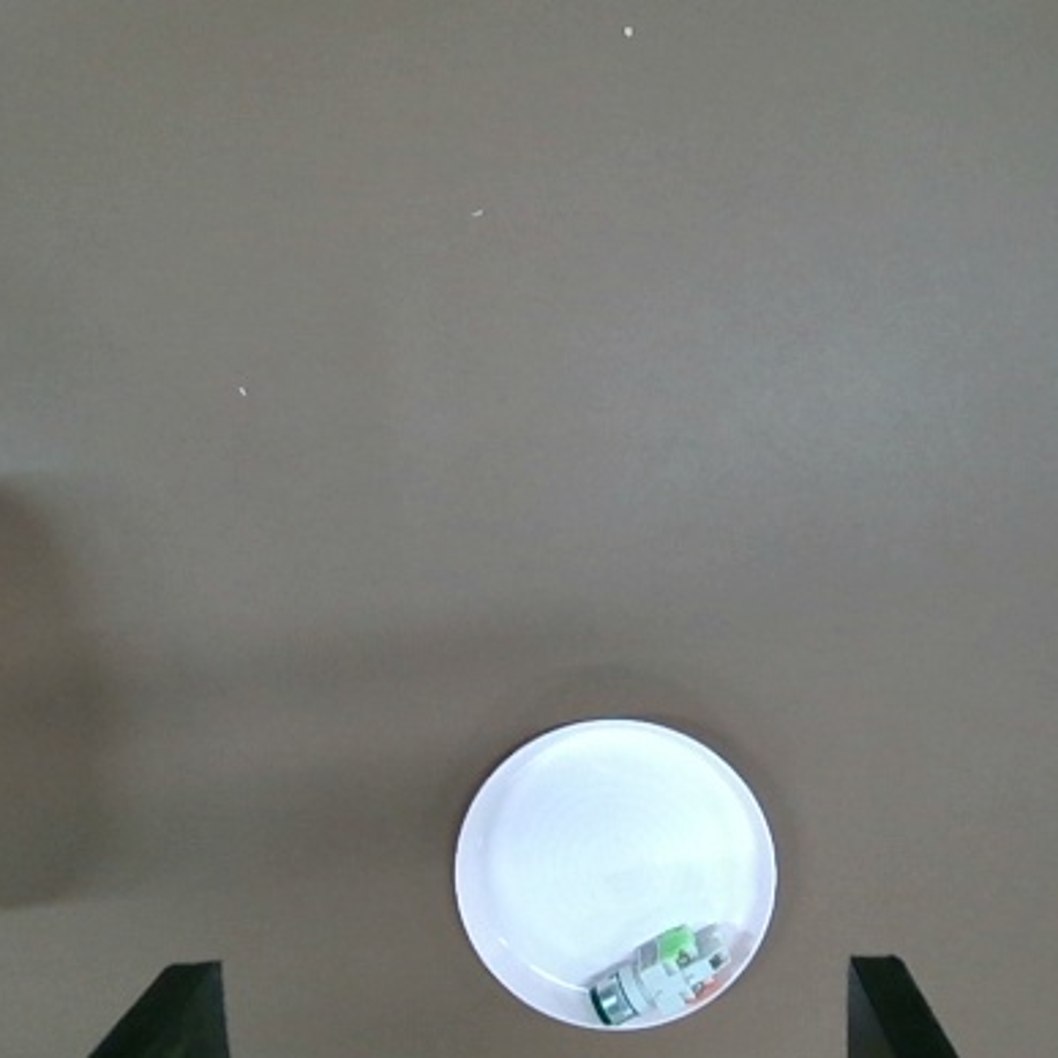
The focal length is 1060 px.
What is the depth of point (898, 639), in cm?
60.8
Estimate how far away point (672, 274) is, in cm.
59.1
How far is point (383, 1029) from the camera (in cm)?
63.5
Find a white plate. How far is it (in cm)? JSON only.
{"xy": [614, 835], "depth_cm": 61.5}
